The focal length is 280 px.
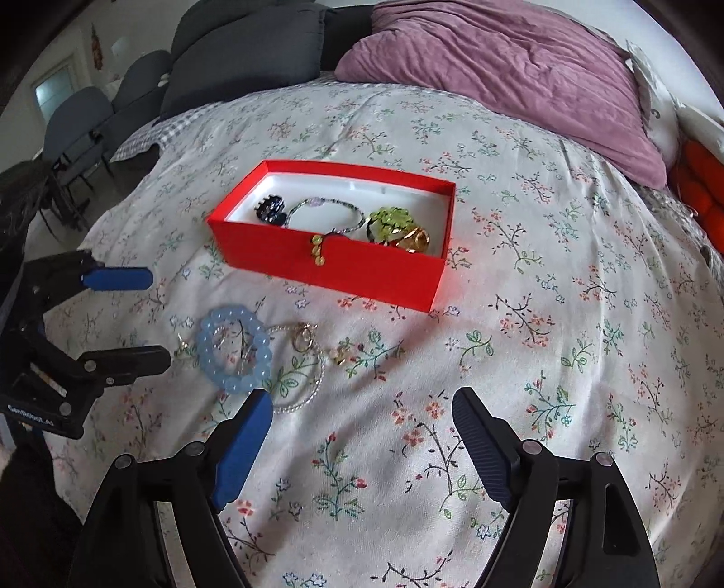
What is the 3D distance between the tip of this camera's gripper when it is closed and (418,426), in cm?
4.5

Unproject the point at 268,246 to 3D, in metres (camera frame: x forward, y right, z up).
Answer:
(0.186, -0.068, 0.051)

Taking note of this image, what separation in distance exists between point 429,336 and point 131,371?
0.590 feet

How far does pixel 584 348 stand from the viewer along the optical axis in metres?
0.168

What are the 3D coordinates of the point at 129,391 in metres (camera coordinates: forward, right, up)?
(0.159, -0.187, -0.059)

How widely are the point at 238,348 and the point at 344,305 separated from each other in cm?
8.3

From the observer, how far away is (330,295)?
0.676 feet

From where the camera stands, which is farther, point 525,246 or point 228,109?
point 228,109

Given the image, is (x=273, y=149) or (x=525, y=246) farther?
(x=273, y=149)

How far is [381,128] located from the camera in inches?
12.33

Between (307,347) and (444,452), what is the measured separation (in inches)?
4.31

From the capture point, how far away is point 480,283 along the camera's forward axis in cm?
20.5

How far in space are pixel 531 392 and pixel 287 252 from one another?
0.192 meters

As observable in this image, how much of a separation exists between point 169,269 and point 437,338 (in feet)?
0.816

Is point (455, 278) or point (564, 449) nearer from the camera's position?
point (564, 449)

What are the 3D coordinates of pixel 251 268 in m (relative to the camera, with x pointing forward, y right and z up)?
(0.217, -0.093, 0.042)

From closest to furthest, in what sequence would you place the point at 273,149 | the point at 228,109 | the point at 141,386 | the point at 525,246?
1. the point at 141,386
2. the point at 525,246
3. the point at 273,149
4. the point at 228,109

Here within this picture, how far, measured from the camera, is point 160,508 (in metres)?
0.114

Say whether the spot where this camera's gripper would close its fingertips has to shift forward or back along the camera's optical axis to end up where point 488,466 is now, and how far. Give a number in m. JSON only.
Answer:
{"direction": "back", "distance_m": 0.055}

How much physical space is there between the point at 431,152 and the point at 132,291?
1.221ft

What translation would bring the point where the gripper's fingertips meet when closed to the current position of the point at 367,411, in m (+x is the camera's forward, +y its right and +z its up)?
(0.029, 0.001, -0.018)

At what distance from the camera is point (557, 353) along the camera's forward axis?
16.8cm

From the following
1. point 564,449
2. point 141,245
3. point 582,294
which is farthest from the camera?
point 141,245

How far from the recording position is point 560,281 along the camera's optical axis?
0.204 metres

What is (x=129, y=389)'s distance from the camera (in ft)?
0.526

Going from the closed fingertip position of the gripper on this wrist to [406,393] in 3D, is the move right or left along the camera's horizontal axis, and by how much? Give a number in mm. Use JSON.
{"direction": "right", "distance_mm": 24}

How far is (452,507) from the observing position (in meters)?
0.124
